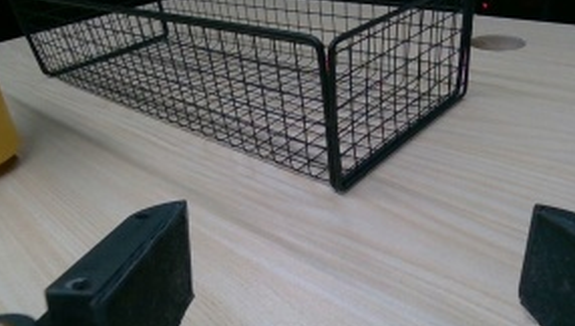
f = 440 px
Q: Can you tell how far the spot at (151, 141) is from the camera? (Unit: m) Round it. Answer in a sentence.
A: It's roughly 0.30 meters from the lens.
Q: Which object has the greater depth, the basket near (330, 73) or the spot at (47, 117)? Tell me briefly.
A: Probably the spot at (47, 117).
